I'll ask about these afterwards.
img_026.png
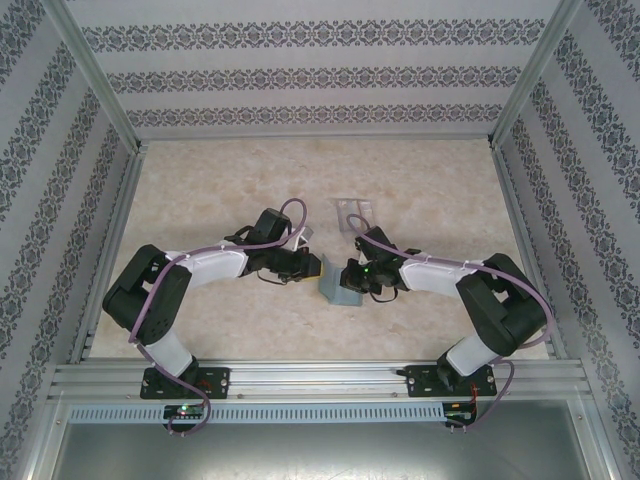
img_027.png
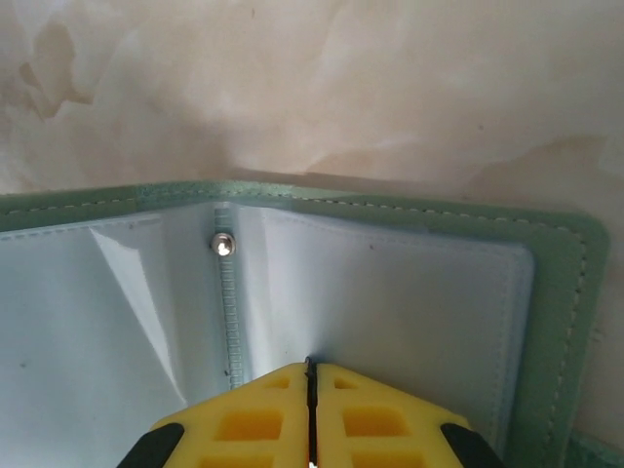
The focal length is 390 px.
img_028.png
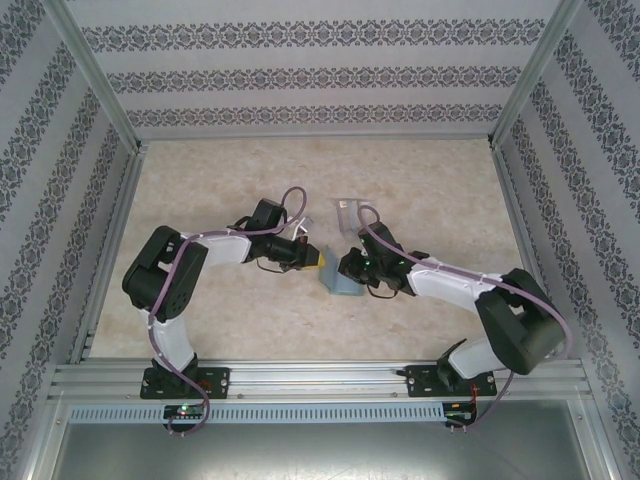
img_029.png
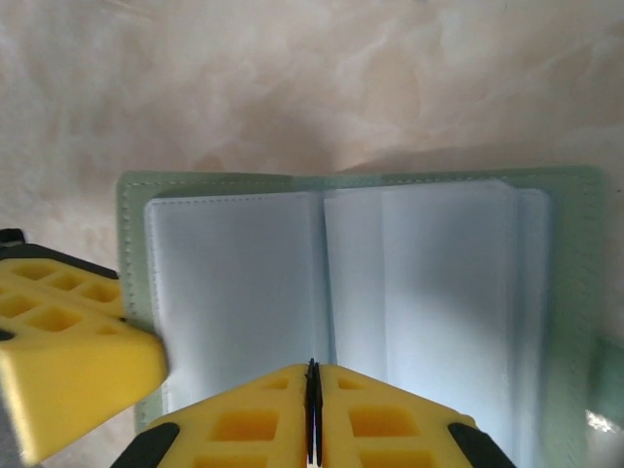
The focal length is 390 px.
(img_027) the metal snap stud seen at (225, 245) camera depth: 10.1 cm
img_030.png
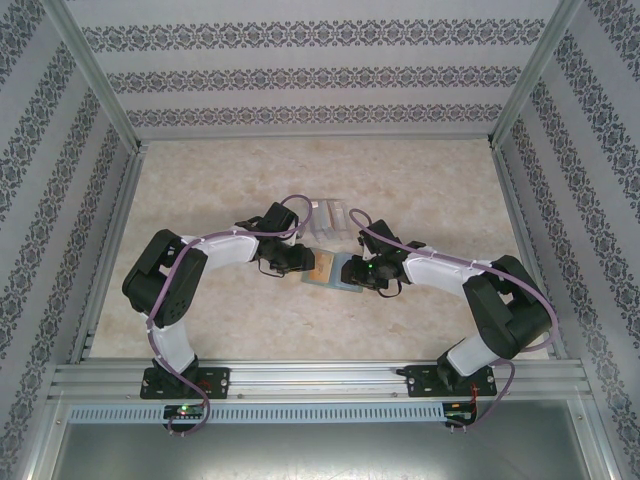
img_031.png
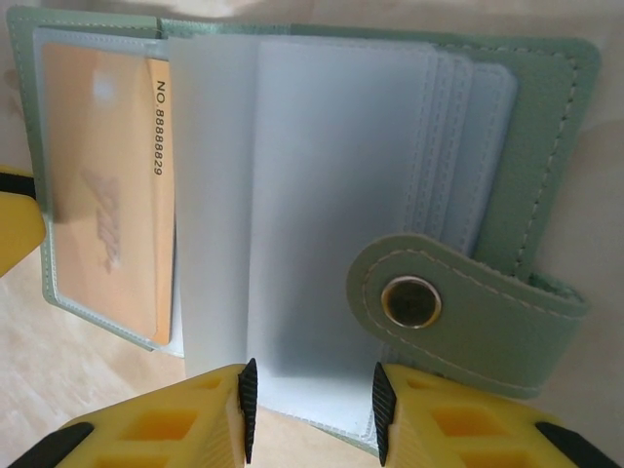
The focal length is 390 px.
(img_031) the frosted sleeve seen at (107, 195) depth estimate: 11.8 cm
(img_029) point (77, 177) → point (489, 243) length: 29.1 cm
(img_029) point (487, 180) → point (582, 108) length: 2.7 cm
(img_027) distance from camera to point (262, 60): 8.5 cm
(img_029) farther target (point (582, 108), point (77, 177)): point (77, 177)
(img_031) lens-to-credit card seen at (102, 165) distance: 11.6 cm
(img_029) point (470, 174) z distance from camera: 11.2 cm
